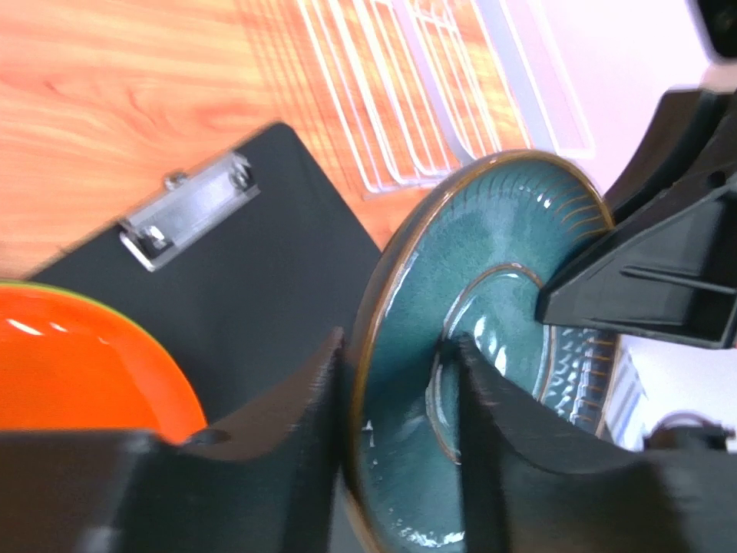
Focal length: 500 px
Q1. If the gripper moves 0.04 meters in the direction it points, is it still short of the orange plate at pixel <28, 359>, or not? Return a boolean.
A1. False

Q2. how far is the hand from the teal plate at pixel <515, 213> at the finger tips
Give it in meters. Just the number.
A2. 0.054

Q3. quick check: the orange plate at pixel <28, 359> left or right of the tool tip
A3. left

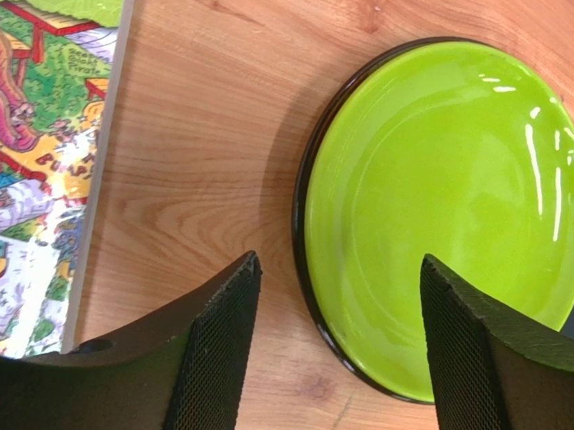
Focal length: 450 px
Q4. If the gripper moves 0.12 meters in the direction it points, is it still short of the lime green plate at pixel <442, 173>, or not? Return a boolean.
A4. False

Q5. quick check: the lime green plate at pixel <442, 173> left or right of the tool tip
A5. right

